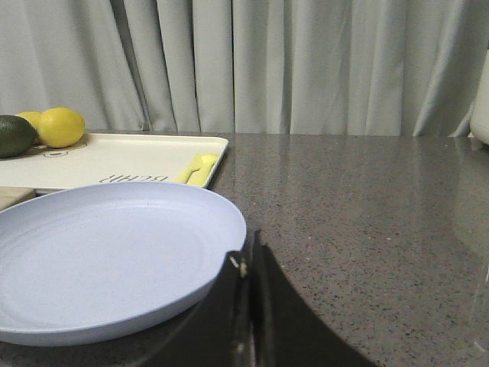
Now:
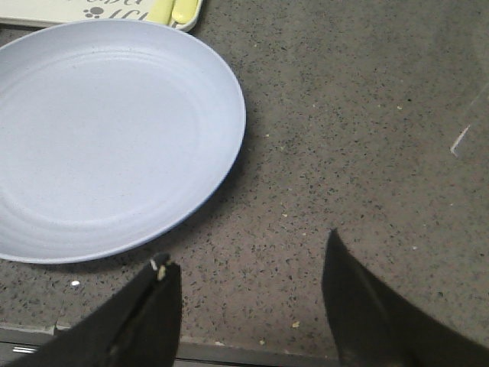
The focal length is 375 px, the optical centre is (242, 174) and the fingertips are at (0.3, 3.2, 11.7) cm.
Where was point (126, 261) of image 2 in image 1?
[116, 360]
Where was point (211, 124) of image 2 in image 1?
[215, 247]
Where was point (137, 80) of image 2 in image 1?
[151, 222]
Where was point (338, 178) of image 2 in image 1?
[341, 288]
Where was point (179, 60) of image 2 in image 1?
[191, 207]
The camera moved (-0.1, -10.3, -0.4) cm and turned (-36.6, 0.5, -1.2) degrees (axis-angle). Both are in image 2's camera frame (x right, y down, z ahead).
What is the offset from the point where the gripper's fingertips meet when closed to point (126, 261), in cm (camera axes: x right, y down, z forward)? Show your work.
Same point in image 1: (116, 360)
Lens distortion: small
Corrected for the turn = (116, 360) rotated by (36.6, -0.5, 1.2) degrees = (122, 104)
Shift in y = 104 - 261 = -157 px
Pixels from centre = 104 - 174 = -70 px
Depth = (focal length * move down - pixels from centre * move ahead) / shift = (375 * (-10.3) - (-70) * (-0.4)) / (-157) = (-3862.5 - 28) / (-157) = -3890.5 / (-157) = 24.8 cm
Right of the camera = (x - centre x) * depth / focal length = (126 - 242) * 24.8 / 375 = -7.7 cm
Down from the camera = (y - centre y) * depth / focal length = (261 - 174) * 24.8 / 375 = 5.8 cm
Offset = (right, down, depth) - fingertips = (-7.7, 5.8, 24.8) - (0.3, 3.2, 11.7) = (-8.0, 2.6, 13.1) cm
If I closed now, would that point be between the fingertips? no
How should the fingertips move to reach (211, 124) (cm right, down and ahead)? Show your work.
Same point in image 1: (215, 247)
Lens distortion: small
Corrected for the turn = (215, 247) rotated by (36.6, -0.5, 1.2) degrees = (210, -6)
Shift in y = -6 - 124 = -130 px
Pixels from centre = -6 - 174 = -180 px
Depth = (focal length * move down - pixels from centre * move ahead) / shift = (375 * (-10.3) - (-180) * (-0.4)) / (-130) = (-3862.5 - 72) / (-130) = -3934.5 / (-130) = 30.3 cm
Right of the camera = (x - centre x) * depth / focal length = (211 - 242) * 30.3 / 375 = -2.5 cm
Down from the camera = (y - centre y) * depth / focal length = (124 - 174) * 30.3 / 375 = -4.0 cm
Offset = (right, down, depth) - fingertips = (-2.5, -4.0, 30.3) - (0.3, 3.2, 11.7) = (-2.8, -7.2, 18.6) cm
If I closed now, would that point be between the fingertips? no
